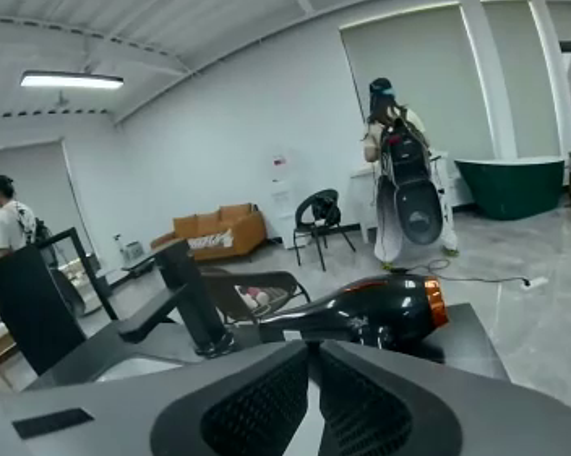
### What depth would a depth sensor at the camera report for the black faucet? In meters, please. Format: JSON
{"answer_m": 0.36}

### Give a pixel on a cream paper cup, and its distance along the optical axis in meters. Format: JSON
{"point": null, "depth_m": null}

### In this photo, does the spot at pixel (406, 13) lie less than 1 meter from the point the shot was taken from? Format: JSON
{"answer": false}

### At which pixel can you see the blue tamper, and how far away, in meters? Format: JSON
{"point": null, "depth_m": null}

